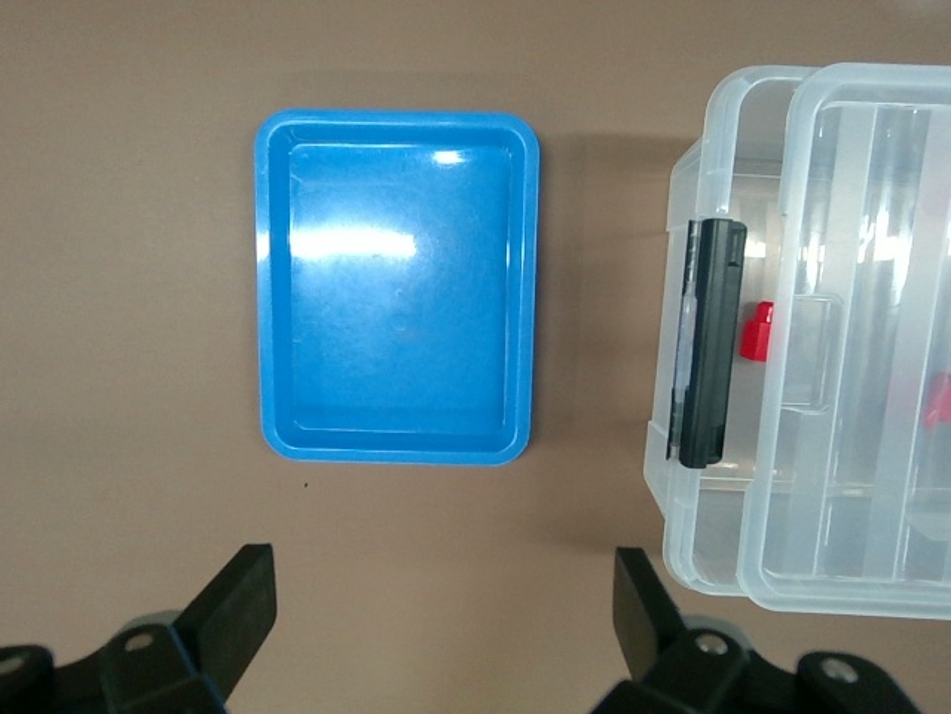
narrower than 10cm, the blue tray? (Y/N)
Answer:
N
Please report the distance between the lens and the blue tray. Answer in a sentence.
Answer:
That's 56.4cm.
